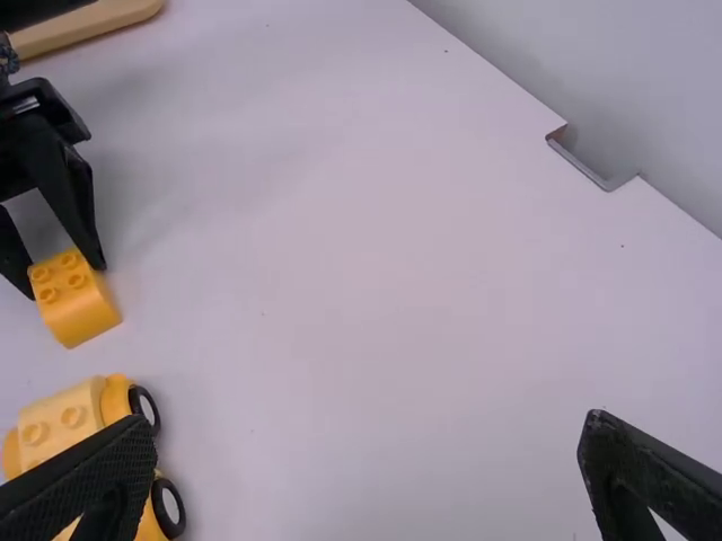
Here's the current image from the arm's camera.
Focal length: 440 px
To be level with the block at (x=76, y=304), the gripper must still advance 142 millimeters.
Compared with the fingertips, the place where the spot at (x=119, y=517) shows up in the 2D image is lower.
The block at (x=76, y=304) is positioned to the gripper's left.
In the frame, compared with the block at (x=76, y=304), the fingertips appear lower.
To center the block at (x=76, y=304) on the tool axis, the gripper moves 161 millimeters left and 49 millimeters down.
